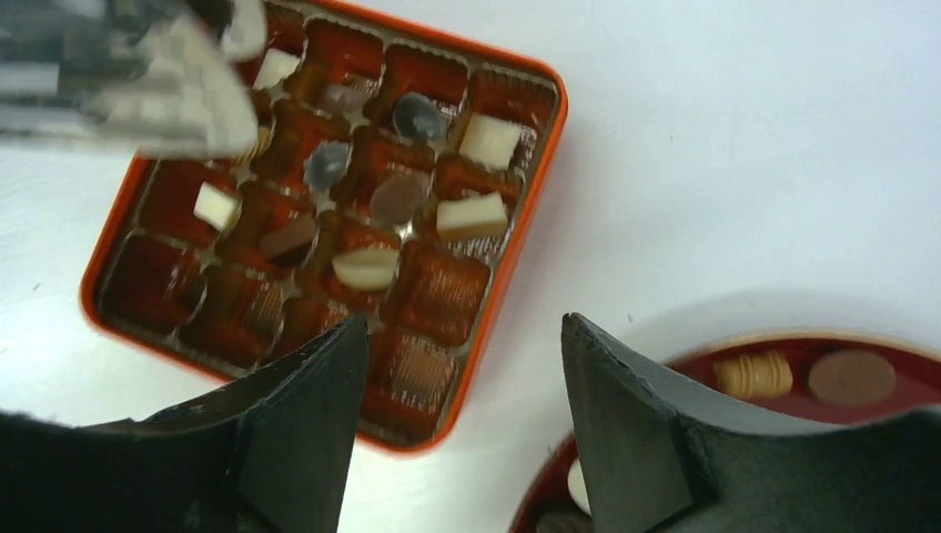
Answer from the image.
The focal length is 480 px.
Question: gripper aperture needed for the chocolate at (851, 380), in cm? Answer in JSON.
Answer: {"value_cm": 2.6}

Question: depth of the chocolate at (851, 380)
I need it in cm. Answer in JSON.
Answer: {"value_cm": 22.3}

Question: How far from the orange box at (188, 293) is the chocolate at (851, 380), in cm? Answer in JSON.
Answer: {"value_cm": 32.1}

